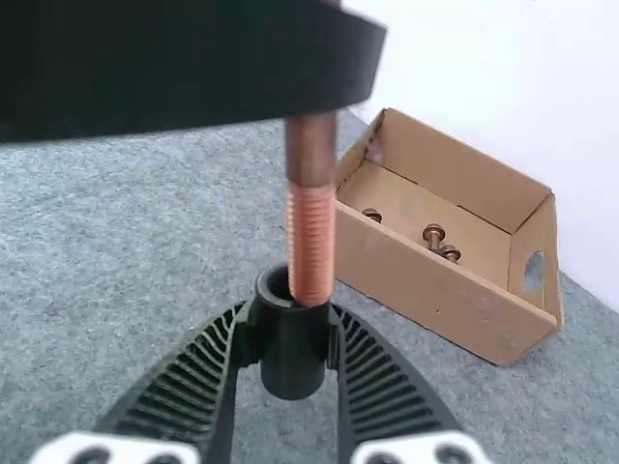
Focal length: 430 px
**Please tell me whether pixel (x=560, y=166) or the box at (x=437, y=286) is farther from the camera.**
Pixel (x=560, y=166) is the farther one.

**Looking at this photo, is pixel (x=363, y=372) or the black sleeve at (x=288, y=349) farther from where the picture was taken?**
The black sleeve at (x=288, y=349) lies farther out.

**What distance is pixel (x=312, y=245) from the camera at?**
0.103 metres from the camera.

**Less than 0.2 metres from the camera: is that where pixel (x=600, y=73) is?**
No

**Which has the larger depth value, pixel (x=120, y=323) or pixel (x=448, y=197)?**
I think pixel (x=448, y=197).

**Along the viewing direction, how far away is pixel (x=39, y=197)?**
Estimated at 0.317 metres.

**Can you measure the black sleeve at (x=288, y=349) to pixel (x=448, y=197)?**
They're about 0.396 metres apart.

